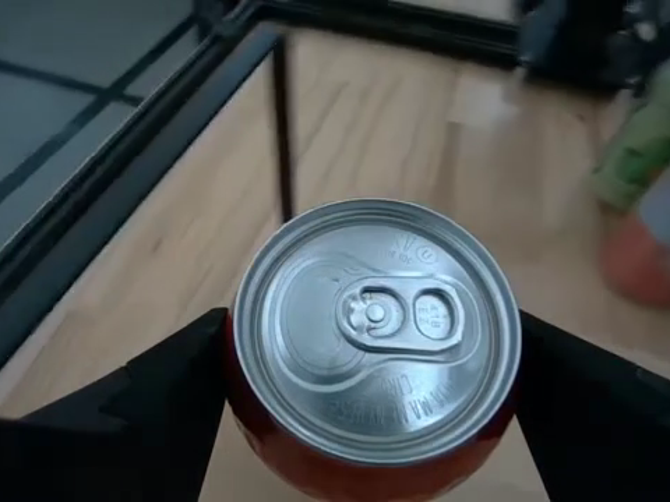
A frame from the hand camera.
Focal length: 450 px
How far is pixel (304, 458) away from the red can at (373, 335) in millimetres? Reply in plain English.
Measured point to point, pixel (304, 458) and the red can at (373, 335) are 25 mm apart.
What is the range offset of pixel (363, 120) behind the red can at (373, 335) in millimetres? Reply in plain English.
The depth gap between the red can at (373, 335) and the farther pixel (363, 120) is 349 mm.
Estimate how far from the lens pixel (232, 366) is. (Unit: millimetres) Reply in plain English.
The distance from the camera to pixel (232, 366) is 88 mm.
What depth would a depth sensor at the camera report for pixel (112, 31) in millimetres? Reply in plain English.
In camera coordinates, pixel (112, 31) has a depth of 2116 mm.
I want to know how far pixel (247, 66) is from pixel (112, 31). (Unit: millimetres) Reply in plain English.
Pixel (247, 66) and pixel (112, 31) are 2414 mm apart.
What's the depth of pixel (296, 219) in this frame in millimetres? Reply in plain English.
Along the camera's viewing axis, pixel (296, 219) is 101 mm out.
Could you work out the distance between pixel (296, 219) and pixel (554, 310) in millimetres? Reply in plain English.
In the real scene, pixel (296, 219) and pixel (554, 310) are separated by 275 mm, point to point.
